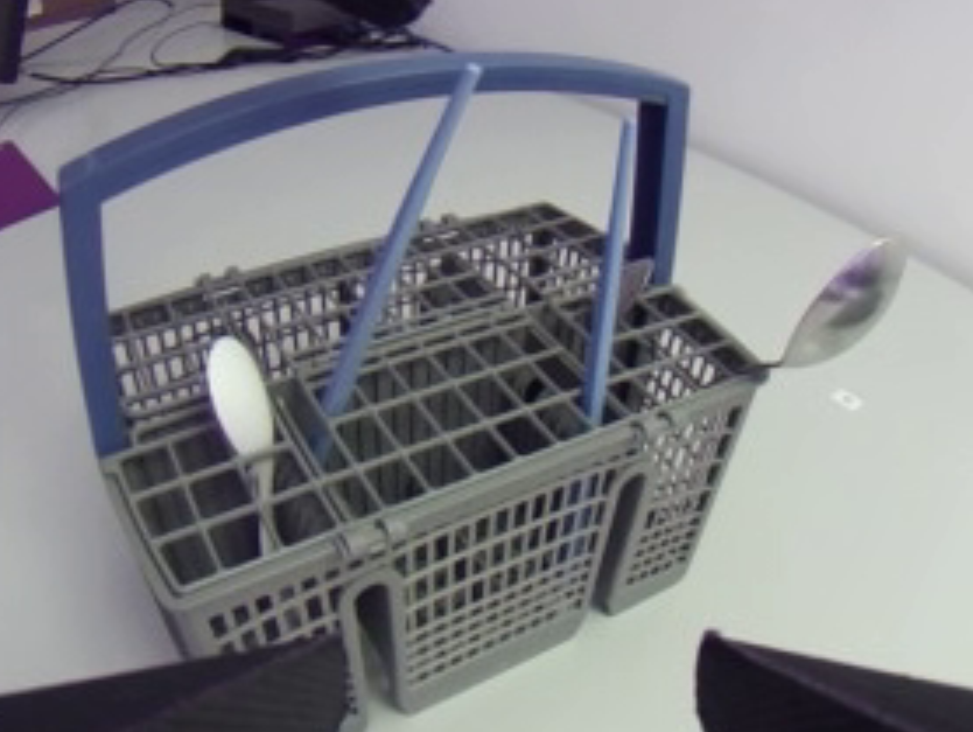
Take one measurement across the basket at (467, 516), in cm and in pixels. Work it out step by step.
Actual span ≈ 18.1 cm
Edge pixels: (363, 242), (522, 657)
Span in pixels = √((522 - 363)² + (657 - 242)²) = 444 px
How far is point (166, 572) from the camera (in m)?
0.191
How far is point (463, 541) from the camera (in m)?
0.236
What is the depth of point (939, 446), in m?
0.454
